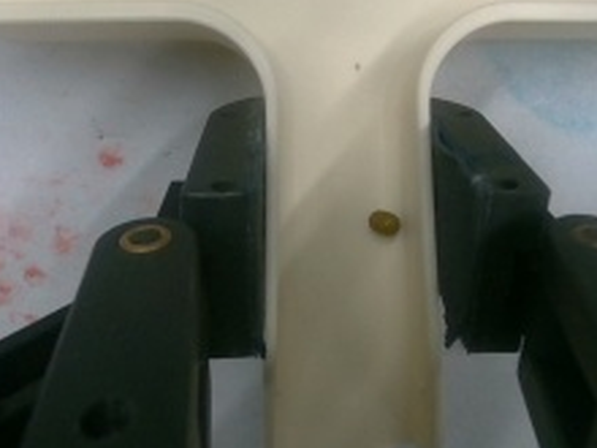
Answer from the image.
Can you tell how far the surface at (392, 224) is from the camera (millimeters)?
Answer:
99mm
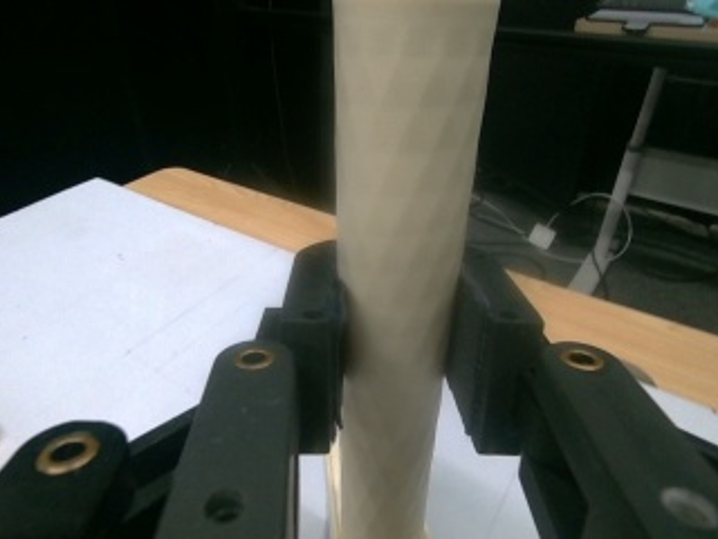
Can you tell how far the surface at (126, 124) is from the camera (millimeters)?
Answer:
1275mm
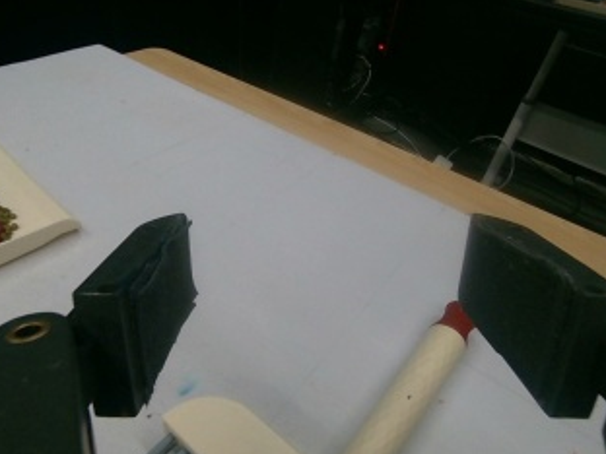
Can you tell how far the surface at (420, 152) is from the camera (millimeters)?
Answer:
1822mm
